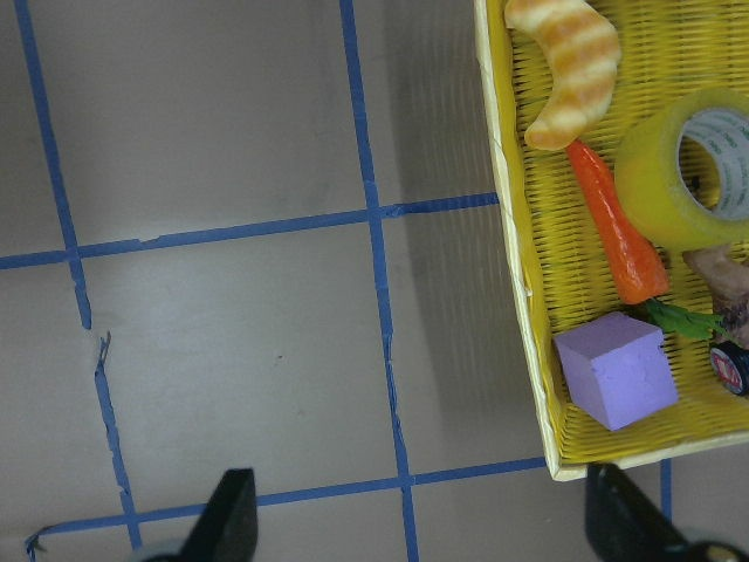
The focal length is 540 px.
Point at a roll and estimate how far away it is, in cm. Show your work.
Position in the image: (659, 204)
Edges: (681, 98), (681, 249)
Size in pixels = 249 - 98 = 151 px
Real size ~ 10.5 cm
Distance = focal length * real size / size in pixels = 540 * 10.5 / 151 = 37.5 cm
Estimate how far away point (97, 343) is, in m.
0.445
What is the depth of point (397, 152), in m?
0.427
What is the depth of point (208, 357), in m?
0.452
